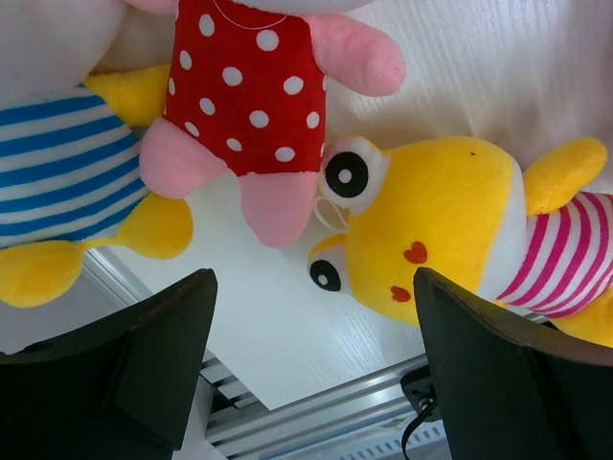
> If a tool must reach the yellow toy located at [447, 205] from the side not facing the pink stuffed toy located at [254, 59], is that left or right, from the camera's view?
right
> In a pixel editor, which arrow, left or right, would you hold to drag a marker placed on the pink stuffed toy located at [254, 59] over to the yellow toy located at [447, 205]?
right
